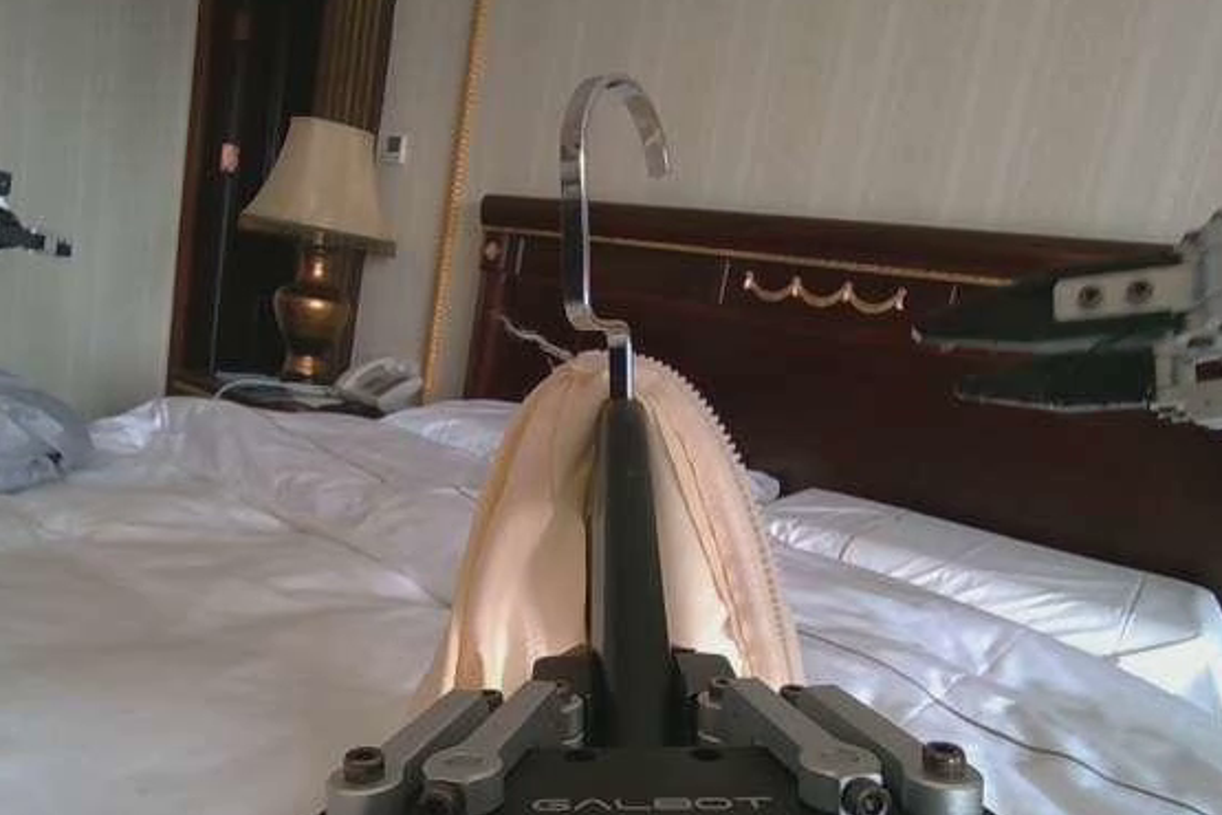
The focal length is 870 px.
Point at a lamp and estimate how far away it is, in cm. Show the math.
Location: (318, 197)
Edges: (295, 118), (338, 349)
Span in the image = √((338 − 295)² + (349 − 118)²) = 235 px
Real span ≈ 65.2 cm
Distance from the camera = focal length × real span / span in the image = 870 × 65.2 / 235 = 241.4 cm
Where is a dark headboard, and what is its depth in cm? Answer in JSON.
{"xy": [826, 395], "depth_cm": 177.4}
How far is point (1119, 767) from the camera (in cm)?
69.6
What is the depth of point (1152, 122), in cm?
145.0
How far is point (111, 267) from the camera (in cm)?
329.7
